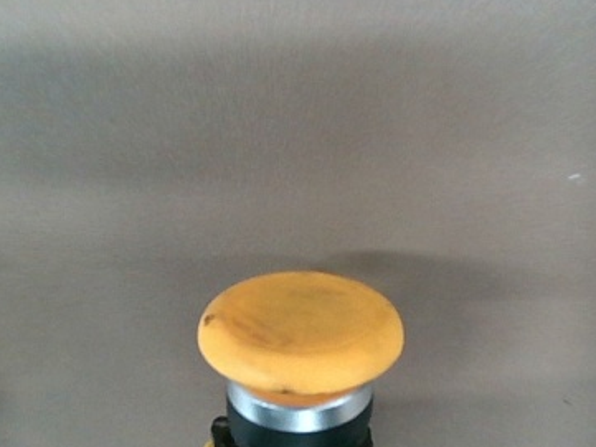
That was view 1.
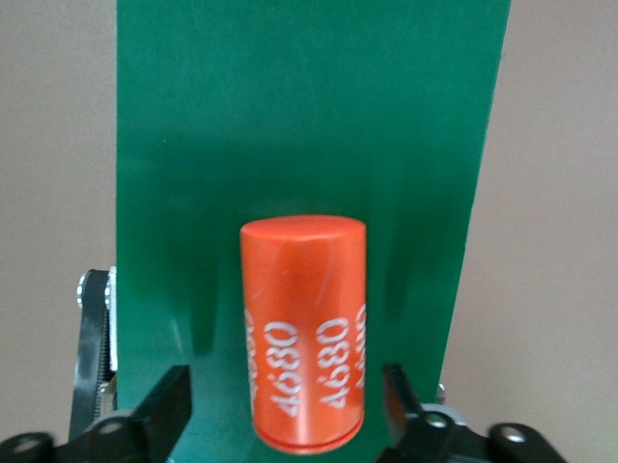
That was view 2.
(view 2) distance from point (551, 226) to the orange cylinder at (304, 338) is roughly 8.5 inches
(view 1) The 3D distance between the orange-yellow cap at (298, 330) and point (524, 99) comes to 2.8 inches.
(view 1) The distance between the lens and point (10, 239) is 6.6 inches.
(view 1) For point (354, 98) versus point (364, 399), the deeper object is point (354, 98).
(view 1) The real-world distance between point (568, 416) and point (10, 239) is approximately 6.0 inches.
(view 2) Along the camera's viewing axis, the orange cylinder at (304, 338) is 4.7 inches out.
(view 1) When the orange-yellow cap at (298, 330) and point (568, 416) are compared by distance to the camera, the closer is the orange-yellow cap at (298, 330).
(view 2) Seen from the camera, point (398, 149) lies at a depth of 6.0 inches.
